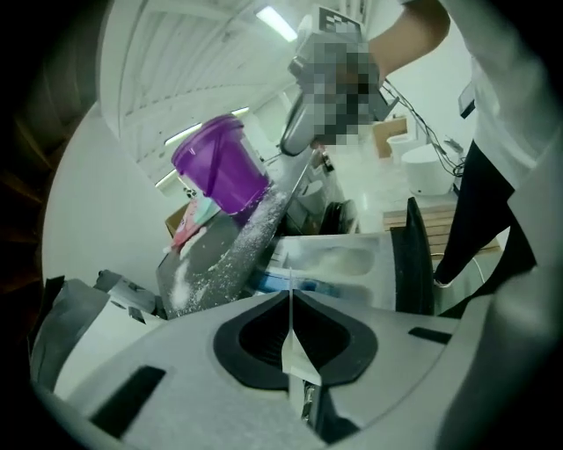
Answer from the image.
The distance from the camera to the spot at (x=191, y=125) exceeds that to the spot at (x=360, y=111) by 258 cm.
From the lens, the spot at (x=296, y=173) is about 25 cm away.
Between the spot at (x=176, y=238) and the spot at (x=247, y=175), the nearer to the camera turns out to be the spot at (x=247, y=175).
Comparing the spot at (x=180, y=266) and the spot at (x=359, y=175), the smaller distance from the camera belongs to the spot at (x=180, y=266).
The straight-line distance between the spot at (x=359, y=175) and the spot at (x=296, y=173) is 235 cm.
The Euclidean distance from the spot at (x=180, y=266) to the spot at (x=360, y=111) measures 43 cm.
The segment joining the spot at (x=191, y=125) and the spot at (x=247, y=175) has a length of 448 cm.
